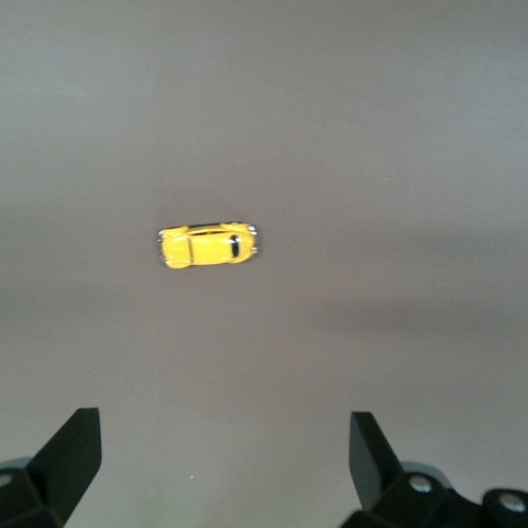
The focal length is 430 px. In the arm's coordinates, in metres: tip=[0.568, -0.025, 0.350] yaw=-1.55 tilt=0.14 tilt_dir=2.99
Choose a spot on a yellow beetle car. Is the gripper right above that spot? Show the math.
Yellow beetle car: at (204, 244)
Going straight down, the gripper lands at: (251, 244)
Error right in the image ≈ -0.051 m
Error up in the image ≈ 0.003 m
Image right, in the arm's axes = (cos(yaw), sin(yaw)) = (cos(-1.55), sin(-1.55)) = (0.021, -1.000)
Image up, in the arm's axes = (-sin(yaw), cos(yaw)) = (1.000, 0.021)
Move = error right × image right + error up × image up = -0.051 × (0.021, -1.000) + 0.003 × (1.000, 0.021) = (0.002, 0.051) m
Target = tip + move = (0.568, -0.025) + (0.002, 0.051) = (0.570, 0.026) m
Distance to move = √(0.002² + 0.051²) = 0.051 m
Lined up (within 0.02 m)? 0.051 ≥ 0.02, so no
